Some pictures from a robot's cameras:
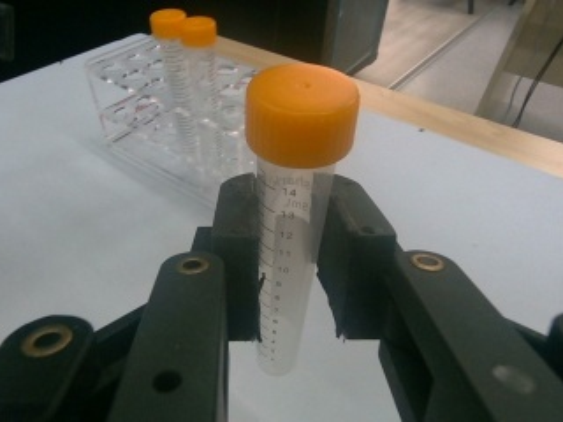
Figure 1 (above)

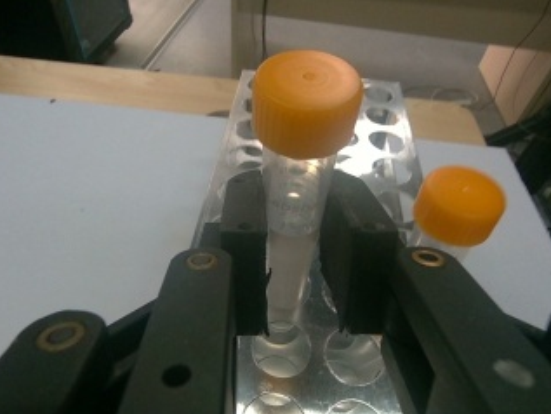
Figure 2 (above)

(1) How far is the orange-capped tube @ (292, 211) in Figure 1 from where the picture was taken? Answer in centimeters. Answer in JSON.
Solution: {"value_cm": 7.1}
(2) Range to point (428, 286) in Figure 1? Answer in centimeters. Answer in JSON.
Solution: {"value_cm": 6.7}
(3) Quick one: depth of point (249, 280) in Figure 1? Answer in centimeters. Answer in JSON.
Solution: {"value_cm": 7.6}
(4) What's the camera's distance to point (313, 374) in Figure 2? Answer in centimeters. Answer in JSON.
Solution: {"value_cm": 12.0}
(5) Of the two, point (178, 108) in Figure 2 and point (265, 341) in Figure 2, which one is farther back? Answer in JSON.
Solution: {"value": "point (178, 108) in Figure 2"}
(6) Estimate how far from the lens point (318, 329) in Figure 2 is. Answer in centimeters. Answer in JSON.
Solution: {"value_cm": 12.0}
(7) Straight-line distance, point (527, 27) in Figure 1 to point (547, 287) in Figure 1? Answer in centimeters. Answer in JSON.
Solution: {"value_cm": 128.8}
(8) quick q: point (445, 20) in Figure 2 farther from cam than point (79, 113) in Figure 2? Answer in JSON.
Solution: {"value": true}
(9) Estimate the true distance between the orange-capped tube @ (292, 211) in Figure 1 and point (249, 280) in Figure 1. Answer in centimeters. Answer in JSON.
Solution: {"value_cm": 1.7}
